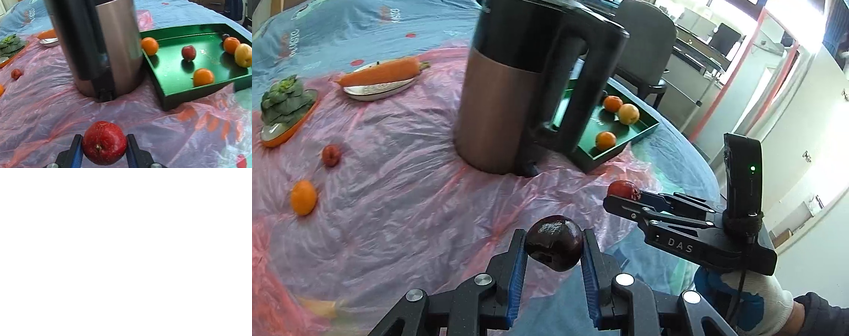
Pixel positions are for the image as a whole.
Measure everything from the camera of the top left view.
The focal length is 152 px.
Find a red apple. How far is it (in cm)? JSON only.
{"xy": [104, 143], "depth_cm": 9.8}
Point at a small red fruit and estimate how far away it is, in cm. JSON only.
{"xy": [189, 53], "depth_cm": 25.2}
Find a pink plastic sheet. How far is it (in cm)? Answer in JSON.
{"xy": [34, 111], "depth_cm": 27.1}
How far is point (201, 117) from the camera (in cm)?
16.0
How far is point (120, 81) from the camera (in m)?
0.240
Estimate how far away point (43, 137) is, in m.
0.227
